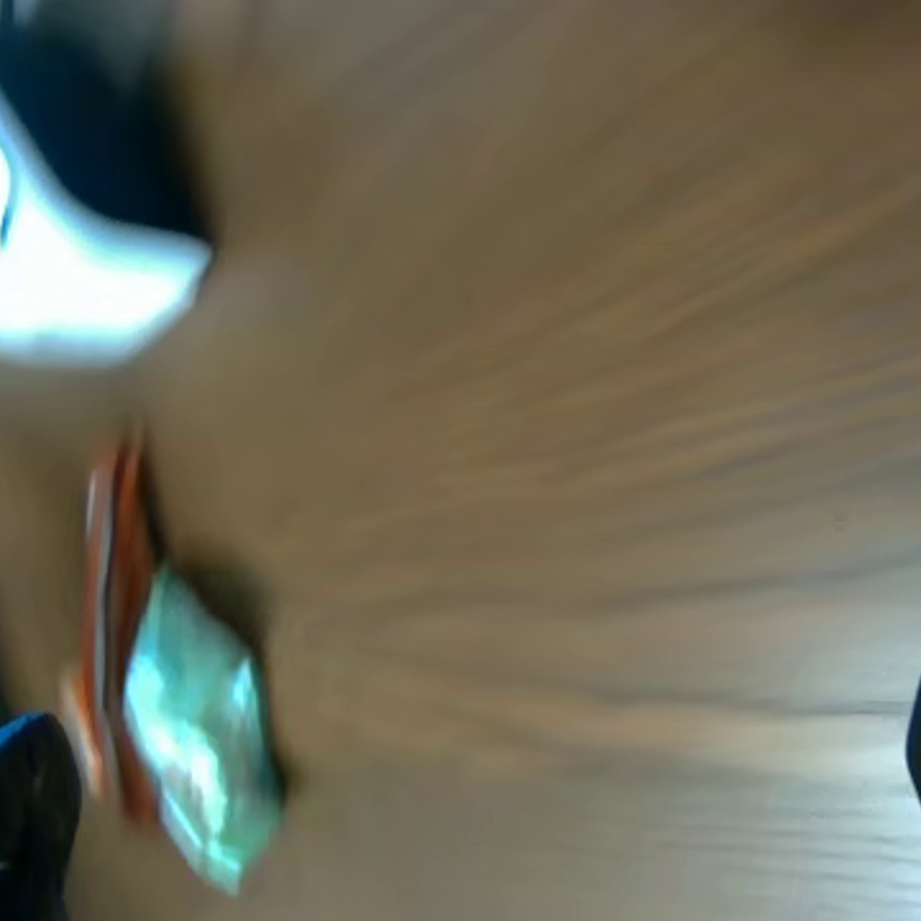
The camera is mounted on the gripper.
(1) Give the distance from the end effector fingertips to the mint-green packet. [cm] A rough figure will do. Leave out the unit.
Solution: 26
